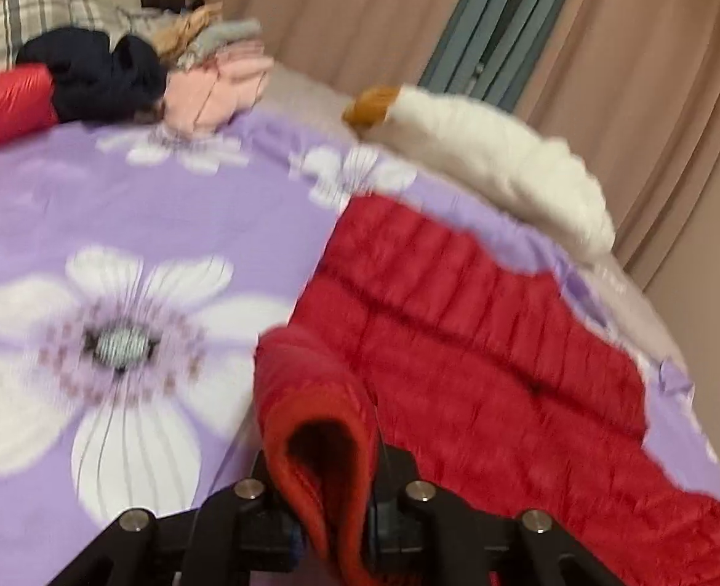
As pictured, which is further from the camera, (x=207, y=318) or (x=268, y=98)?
(x=268, y=98)

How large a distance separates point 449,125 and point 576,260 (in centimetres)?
36.3

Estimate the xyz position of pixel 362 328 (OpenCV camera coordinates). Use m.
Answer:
(0.002, 0.027, 0.286)

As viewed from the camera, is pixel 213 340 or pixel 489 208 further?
pixel 489 208

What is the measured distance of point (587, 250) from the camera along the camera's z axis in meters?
0.65

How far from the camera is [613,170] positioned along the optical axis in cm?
124.1

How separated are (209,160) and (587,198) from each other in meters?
0.68

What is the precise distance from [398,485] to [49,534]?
0.522 feet

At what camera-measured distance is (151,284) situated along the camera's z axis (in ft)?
0.80

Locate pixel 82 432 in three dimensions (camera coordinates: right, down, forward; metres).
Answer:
(-0.136, 0.066, 0.140)

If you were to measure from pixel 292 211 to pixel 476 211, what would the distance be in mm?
328

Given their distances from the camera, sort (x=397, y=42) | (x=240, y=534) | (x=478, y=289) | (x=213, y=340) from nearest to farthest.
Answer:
(x=240, y=534), (x=213, y=340), (x=478, y=289), (x=397, y=42)

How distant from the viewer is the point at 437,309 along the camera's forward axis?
1.040 feet

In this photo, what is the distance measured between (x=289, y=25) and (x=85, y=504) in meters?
1.62

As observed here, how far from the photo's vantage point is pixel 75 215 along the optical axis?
0.27 metres

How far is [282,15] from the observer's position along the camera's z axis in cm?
120.5

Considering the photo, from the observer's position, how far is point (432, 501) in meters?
0.07

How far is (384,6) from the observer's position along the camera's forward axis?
114.3 centimetres

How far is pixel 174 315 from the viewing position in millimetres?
230

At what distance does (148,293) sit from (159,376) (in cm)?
7.7

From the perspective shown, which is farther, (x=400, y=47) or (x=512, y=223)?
(x=400, y=47)

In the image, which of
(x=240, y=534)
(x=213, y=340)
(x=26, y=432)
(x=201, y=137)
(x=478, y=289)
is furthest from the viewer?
(x=201, y=137)

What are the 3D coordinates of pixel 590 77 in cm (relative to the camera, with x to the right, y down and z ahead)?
(89.4, -84.9, 109.0)
